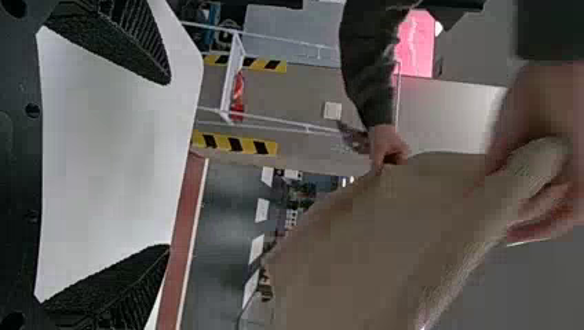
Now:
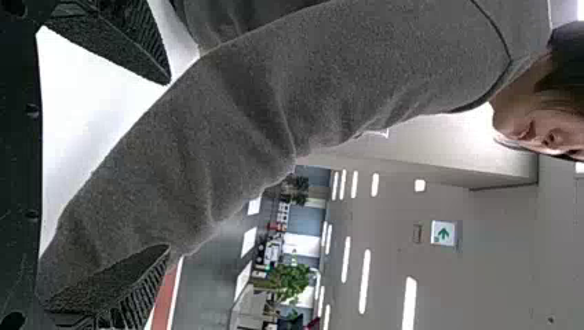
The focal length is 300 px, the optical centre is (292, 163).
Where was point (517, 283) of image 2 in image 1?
[533, 295]
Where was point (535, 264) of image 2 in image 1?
[552, 275]
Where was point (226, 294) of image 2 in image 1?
[234, 301]
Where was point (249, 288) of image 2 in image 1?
[257, 295]
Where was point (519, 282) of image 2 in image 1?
[536, 294]
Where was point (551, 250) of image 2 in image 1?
[569, 261]
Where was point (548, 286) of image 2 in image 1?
[567, 299]
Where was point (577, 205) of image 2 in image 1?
out of view
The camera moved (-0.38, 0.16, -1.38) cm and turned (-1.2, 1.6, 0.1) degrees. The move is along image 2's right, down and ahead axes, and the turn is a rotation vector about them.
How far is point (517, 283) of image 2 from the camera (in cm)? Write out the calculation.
In image 1: (533, 295)
Lens distortion: small
With the camera's turn undone = (533, 295) rotated by (1.2, -1.6, -0.1) degrees = (518, 284)
Disparity in x = 518 − 517 = 1 px, too small to triangulate
Depth by eye ≈ 213.7 cm
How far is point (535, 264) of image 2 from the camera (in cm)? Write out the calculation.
In image 1: (552, 275)
Lens distortion: small
With the camera's turn undone = (552, 275) rotated by (1.2, -1.6, -0.1) degrees = (536, 265)
Disparity in x = 536 − 535 = 1 px, too small to triangulate
Depth by eye ≈ 200.6 cm
